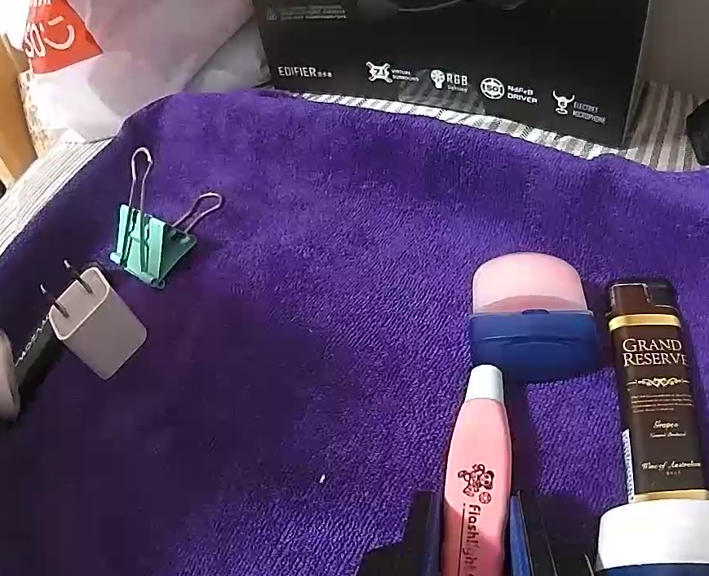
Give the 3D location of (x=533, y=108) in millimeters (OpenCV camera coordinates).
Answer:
(80, -89, 220)

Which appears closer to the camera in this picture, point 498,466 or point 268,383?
point 498,466

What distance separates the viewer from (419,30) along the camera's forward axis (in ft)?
0.727

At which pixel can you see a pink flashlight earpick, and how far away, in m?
[473, 525], 0.104 m

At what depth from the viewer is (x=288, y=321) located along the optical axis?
0.172m

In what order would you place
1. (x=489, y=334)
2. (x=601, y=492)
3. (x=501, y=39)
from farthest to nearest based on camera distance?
(x=501, y=39)
(x=489, y=334)
(x=601, y=492)

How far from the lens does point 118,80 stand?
0.889 feet

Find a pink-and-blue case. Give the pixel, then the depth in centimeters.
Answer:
(530, 314), 13.0 centimeters

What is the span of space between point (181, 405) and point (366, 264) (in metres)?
0.081

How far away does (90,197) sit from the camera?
0.233 meters

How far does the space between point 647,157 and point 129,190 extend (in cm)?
25.7

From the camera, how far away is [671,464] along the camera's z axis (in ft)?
0.333

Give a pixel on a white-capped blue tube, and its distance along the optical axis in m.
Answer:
(677, 559), 0.069 m

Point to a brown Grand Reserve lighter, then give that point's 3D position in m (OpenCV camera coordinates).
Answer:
(656,386), at (0.081, 0.025, 0.117)

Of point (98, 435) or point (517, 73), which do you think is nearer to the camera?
point (98, 435)

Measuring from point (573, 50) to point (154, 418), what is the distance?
21.8cm

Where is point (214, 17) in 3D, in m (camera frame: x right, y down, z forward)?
(-0.093, -0.165, 0.267)

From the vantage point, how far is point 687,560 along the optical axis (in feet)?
0.223

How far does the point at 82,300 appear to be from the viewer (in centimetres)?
16.7

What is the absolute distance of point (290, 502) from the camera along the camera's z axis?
13.0 cm

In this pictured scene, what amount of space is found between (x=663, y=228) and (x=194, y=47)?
0.276 metres
